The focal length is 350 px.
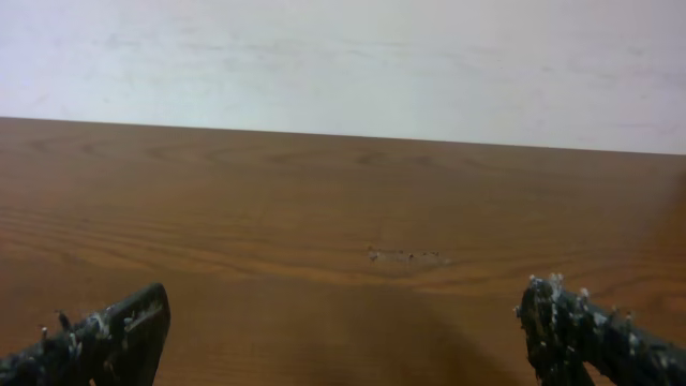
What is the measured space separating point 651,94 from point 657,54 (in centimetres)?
6.3

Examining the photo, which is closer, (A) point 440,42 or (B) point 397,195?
(B) point 397,195

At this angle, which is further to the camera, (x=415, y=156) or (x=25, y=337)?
(x=415, y=156)

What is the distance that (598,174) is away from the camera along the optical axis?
525 millimetres

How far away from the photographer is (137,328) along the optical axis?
83 millimetres

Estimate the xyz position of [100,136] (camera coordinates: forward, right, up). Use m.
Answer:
(0.589, -0.409, 0.093)

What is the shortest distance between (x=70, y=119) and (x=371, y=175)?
0.57 metres

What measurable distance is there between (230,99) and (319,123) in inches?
6.20

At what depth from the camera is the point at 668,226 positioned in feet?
1.37

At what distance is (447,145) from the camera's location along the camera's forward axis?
1.968 ft

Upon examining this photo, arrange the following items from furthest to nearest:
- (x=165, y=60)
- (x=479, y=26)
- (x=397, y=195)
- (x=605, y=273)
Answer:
(x=165, y=60), (x=479, y=26), (x=397, y=195), (x=605, y=273)

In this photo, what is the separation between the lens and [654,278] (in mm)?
342

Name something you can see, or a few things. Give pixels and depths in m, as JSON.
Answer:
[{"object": "white wall", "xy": [343, 64], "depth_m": 0.556}]

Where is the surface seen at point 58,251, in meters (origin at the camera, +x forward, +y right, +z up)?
(0.349, -0.285, -0.061)

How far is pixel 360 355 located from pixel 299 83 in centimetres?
44.2

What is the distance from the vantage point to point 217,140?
0.59 m

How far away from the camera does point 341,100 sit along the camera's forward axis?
58.4cm

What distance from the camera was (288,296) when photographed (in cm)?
31.0
